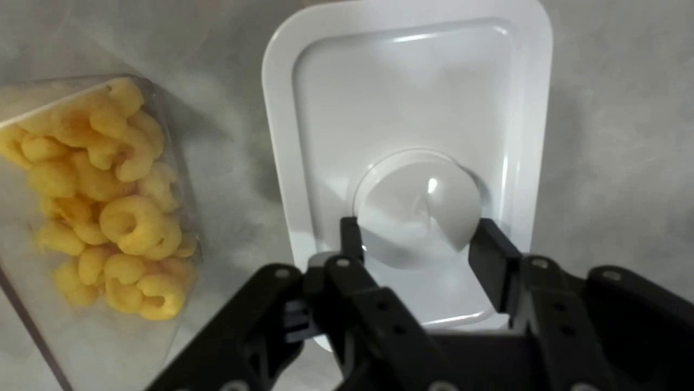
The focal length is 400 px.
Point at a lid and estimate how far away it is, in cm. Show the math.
Position in the image: (405, 82)
Edges: (276, 164), (540, 164)
Size in the image = 540 − 276 = 264 px
Physical size ≈ 10.7 cm
Depth = focal length × physical size / size in the image = 400 × 10.7 / 264 = 16.2 cm
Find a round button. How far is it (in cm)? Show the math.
Position in the image: (418, 210)
Edges: (354, 209), (480, 209)
Size in the image = 480 − 354 = 126 px
Physical size ≈ 5.1 cm
Depth = focal length × physical size / size in the image = 400 × 5.1 / 126 = 16.2 cm
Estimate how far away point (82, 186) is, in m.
0.208
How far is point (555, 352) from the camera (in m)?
0.078
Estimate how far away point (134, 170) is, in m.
0.226
